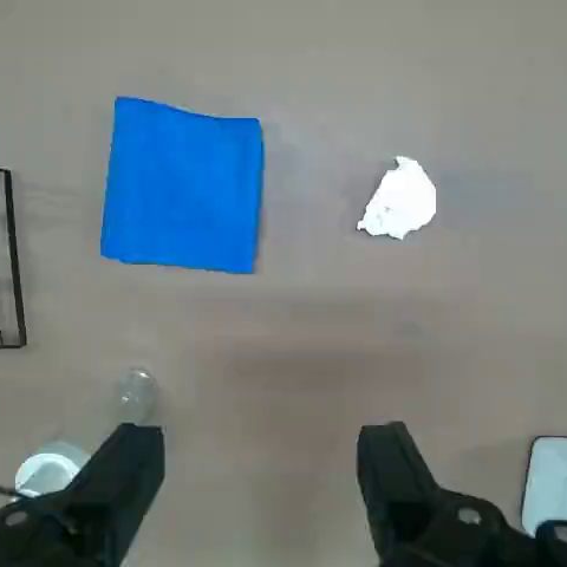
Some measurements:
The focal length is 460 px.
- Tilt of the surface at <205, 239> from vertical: 87 degrees
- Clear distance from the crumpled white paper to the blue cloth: 11.9cm
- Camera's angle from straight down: 8 degrees
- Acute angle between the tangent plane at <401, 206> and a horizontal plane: 11 degrees
